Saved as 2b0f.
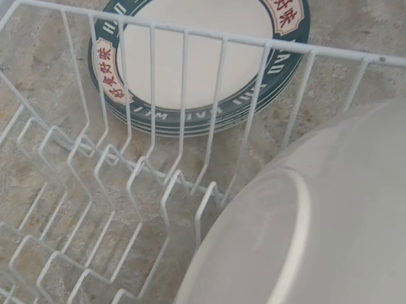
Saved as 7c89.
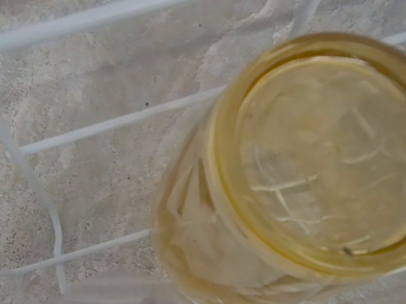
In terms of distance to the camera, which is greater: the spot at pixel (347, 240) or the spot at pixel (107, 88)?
The spot at pixel (107, 88).
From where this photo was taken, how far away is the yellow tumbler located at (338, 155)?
10.5 cm.
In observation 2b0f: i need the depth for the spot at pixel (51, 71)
39.8 cm.
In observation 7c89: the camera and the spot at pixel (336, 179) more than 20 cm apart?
Nope.
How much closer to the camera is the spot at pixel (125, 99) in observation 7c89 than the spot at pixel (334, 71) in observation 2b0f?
14.9 cm.
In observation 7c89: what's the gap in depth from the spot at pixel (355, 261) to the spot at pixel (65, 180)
10.0 cm.
